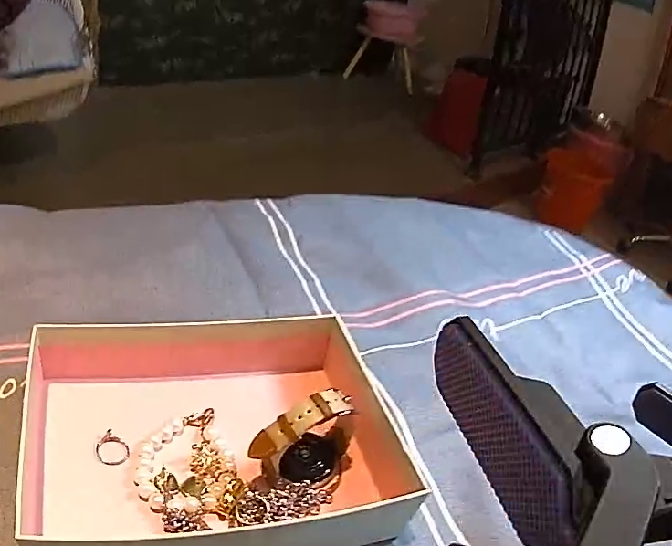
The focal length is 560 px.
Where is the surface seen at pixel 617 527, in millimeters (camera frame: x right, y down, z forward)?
(39, 35, 63)

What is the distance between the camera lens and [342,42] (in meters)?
2.959

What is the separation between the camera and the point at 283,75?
283.8 centimetres

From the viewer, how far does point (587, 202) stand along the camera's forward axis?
6.780ft

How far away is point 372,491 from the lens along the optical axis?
326 mm

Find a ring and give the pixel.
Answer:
[110, 449]

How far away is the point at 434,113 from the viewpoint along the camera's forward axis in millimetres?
2299

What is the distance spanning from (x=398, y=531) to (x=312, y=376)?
0.451 ft

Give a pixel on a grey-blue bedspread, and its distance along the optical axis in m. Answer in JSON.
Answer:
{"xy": [122, 265], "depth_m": 0.458}

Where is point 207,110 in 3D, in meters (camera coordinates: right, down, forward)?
(-0.538, -0.689, 2.261)

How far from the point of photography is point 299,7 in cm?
268.3

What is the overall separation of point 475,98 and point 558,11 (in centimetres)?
74.0

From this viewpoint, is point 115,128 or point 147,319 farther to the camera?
point 115,128

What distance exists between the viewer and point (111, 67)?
2.241m

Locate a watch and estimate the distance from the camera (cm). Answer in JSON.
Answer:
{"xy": [309, 452], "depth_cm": 33.1}

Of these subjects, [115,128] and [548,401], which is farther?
[115,128]

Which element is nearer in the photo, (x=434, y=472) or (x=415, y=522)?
(x=415, y=522)

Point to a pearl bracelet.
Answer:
(154,466)

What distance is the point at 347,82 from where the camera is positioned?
9.579 feet

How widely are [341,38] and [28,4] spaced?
1.913 m

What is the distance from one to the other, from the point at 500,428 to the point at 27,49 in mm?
1589
